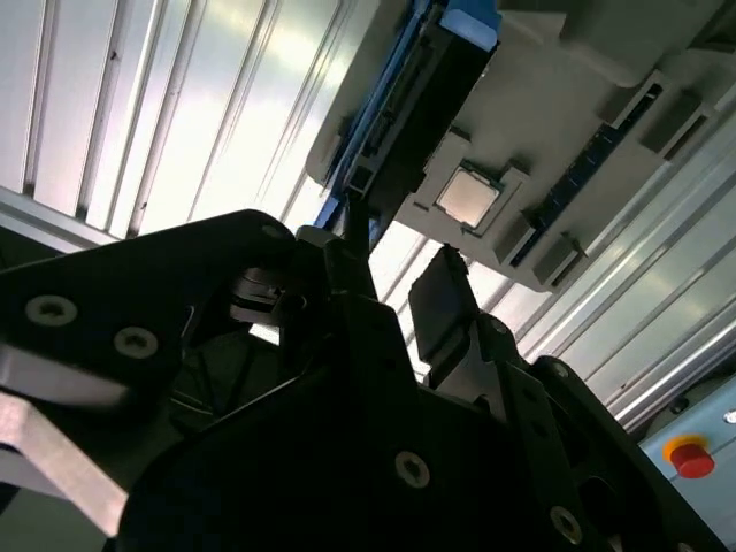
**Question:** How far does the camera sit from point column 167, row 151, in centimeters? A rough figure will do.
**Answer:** 32 centimeters.

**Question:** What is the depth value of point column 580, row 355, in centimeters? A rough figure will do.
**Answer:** 40 centimeters.

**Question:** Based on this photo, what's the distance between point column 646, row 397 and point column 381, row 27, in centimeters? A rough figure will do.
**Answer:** 39 centimeters.

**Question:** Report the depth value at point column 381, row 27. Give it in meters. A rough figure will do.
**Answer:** 0.27 meters.

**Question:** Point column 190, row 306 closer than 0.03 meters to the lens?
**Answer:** No.

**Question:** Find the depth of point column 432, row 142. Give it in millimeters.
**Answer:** 153 millimeters.

